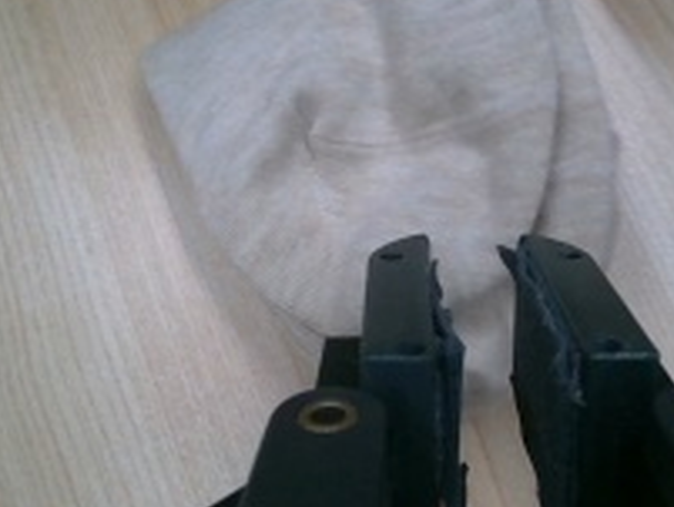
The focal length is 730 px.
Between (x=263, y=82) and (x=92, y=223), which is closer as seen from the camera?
(x=263, y=82)

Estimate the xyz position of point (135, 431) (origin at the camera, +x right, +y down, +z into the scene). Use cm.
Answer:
(-4.0, 3.6, 15.3)

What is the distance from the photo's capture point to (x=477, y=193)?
4.80 inches

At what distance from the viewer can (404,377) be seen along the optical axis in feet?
0.22

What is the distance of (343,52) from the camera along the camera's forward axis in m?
0.14

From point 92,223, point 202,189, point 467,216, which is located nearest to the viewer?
point 467,216

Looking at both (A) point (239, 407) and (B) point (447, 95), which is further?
(A) point (239, 407)

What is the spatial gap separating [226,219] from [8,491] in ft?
0.23

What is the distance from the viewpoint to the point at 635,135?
155mm

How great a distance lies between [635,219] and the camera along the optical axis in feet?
0.49

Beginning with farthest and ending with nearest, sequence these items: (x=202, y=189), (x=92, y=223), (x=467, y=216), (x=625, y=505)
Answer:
1. (x=92, y=223)
2. (x=202, y=189)
3. (x=467, y=216)
4. (x=625, y=505)

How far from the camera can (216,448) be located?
5.89 inches

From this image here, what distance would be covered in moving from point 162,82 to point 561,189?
83mm

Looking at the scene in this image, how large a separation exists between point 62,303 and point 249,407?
47 mm

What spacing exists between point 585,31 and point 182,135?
93mm

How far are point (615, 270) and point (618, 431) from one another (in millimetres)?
90

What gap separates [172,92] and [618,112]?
0.313ft

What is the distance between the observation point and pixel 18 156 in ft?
0.56

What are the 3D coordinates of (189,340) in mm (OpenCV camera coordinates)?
(-30, 18, 156)

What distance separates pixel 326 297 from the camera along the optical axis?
129 millimetres

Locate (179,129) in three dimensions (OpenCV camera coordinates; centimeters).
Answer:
(-3.1, -2.4, 14.7)

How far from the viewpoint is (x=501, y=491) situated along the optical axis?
5.51 inches

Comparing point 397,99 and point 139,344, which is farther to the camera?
point 139,344
